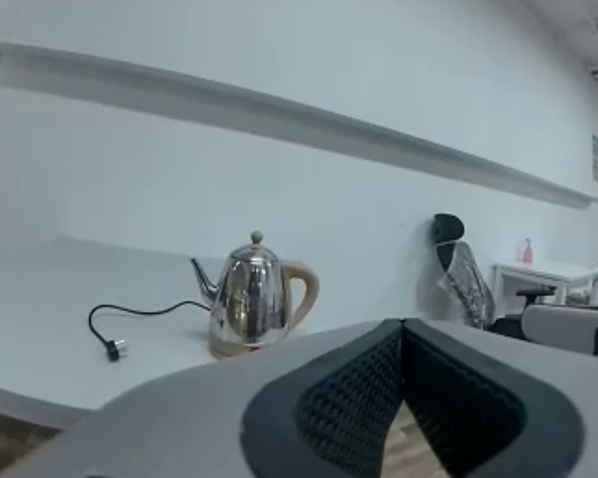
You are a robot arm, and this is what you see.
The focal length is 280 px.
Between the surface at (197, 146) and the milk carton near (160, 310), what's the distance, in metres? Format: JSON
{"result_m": null}
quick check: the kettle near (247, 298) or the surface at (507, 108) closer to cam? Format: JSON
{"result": "kettle near (247, 298)"}
